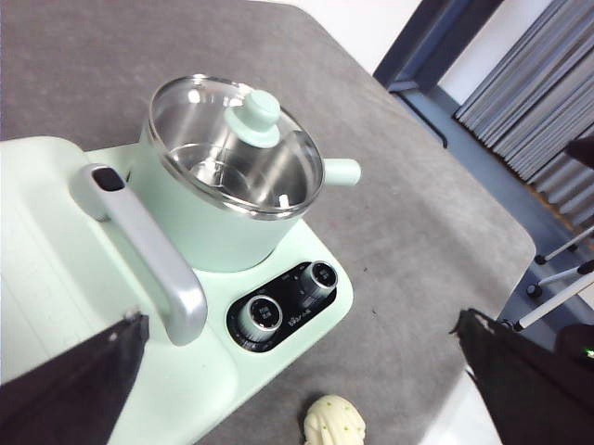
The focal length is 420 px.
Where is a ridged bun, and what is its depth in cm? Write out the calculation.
Pixel: (334, 422)
Edge pixels: (304, 419), (363, 419)
Size in pixels = 363 - 304 = 59 px
Physical size: about 5.3 cm
Depth = focal length * physical size / size in pixels = 420 * 5.3 / 59 = 37.7 cm
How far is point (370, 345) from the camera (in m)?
0.48
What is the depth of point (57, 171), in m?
0.32
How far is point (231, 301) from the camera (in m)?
0.36
